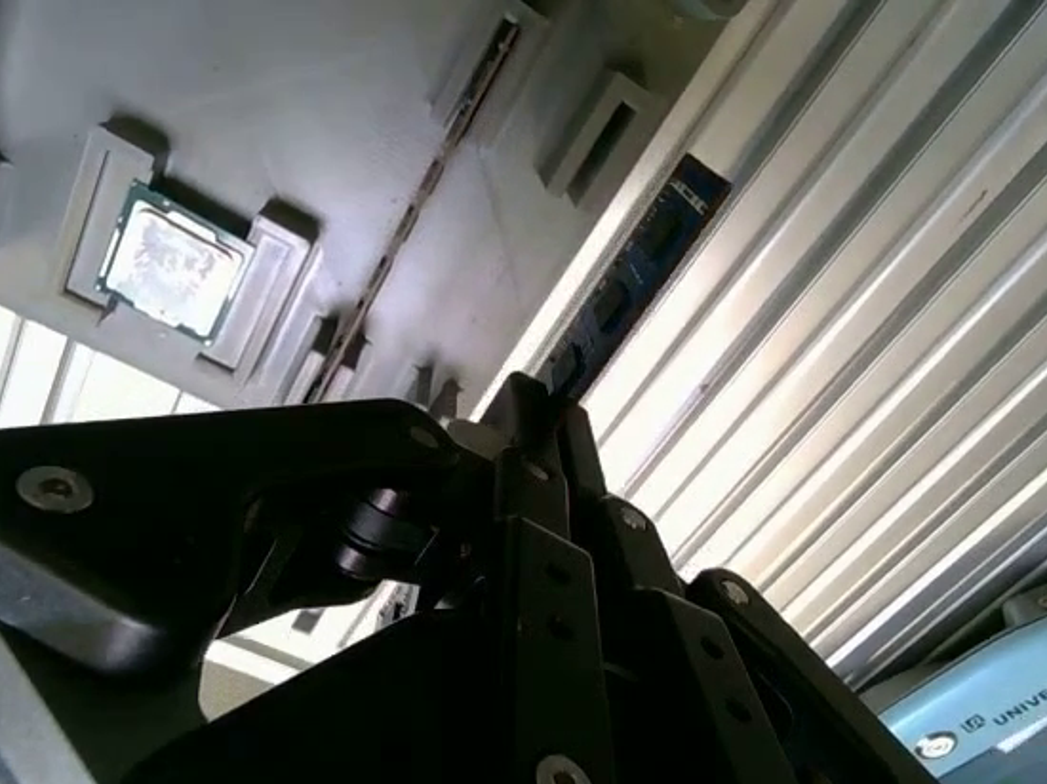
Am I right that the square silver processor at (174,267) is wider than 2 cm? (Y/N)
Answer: Y
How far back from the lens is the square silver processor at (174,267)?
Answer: Its depth is about 22.3 cm.
